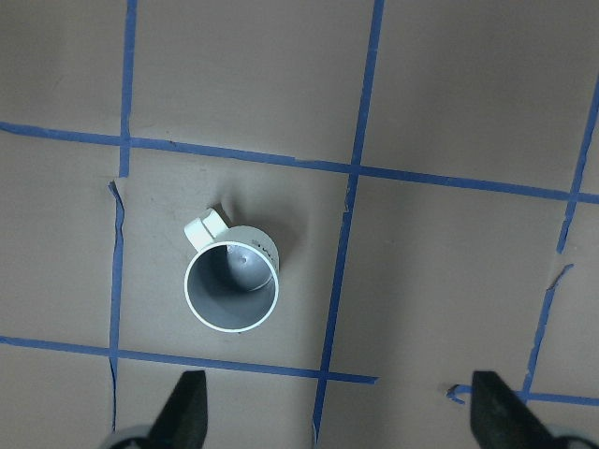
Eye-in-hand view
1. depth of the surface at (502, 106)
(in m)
0.452
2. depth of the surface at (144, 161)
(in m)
0.455
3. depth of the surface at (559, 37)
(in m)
0.441
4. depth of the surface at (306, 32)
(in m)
0.435
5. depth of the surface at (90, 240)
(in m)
0.469
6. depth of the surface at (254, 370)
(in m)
0.501
